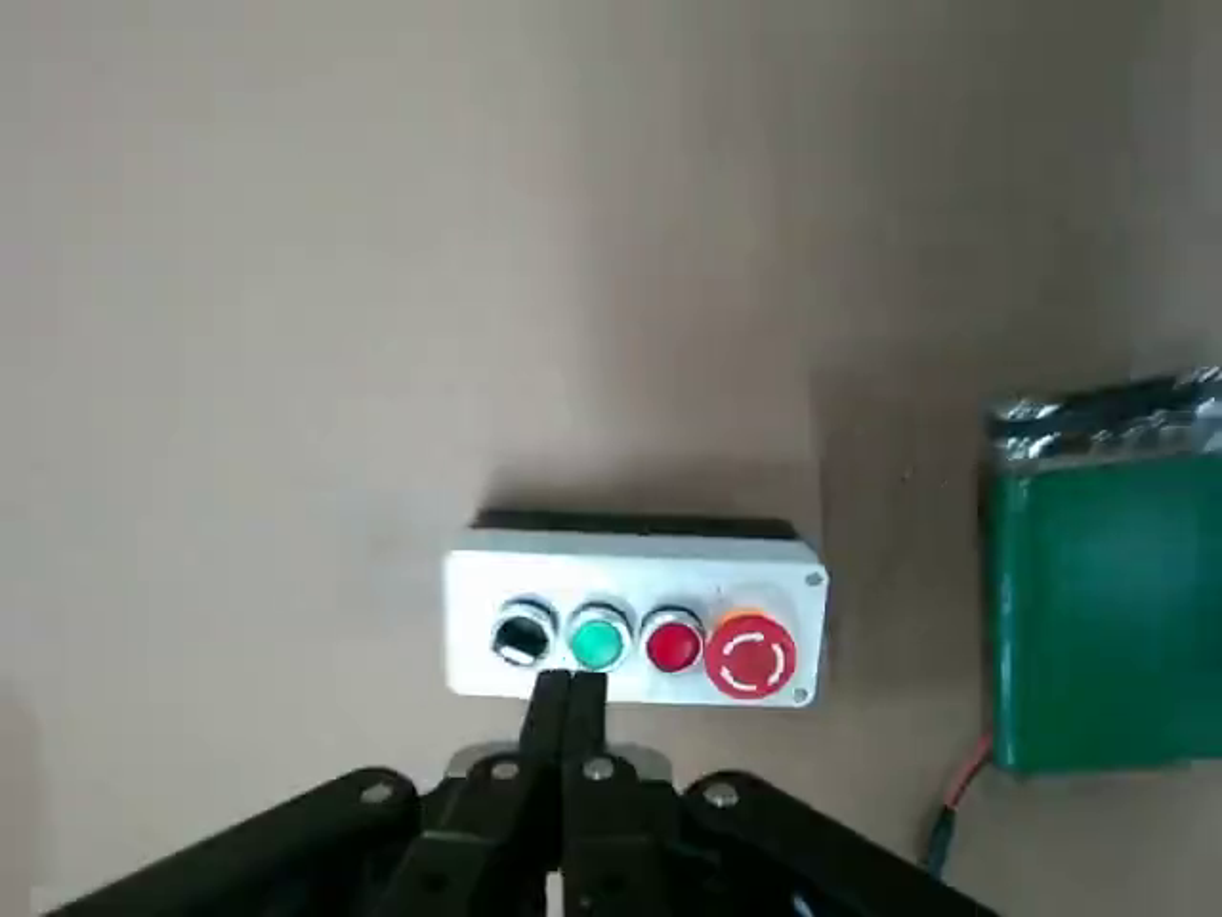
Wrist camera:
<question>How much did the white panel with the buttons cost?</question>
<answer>The photo can't show what the panel cost, so I can't tell.</answer>
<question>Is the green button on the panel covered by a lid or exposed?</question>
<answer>Exposed, with no lid</answer>
<question>what length is the control box at 480,660
A rough figure will do.</question>
<answer>7 inches</answer>
<question>How wide does the hand have to open to take the control box at 480,660? A rough figure will do.</question>
<answer>4 inches</answer>
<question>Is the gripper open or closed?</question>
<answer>The gripper is closed, with its two fingertips together.</answer>
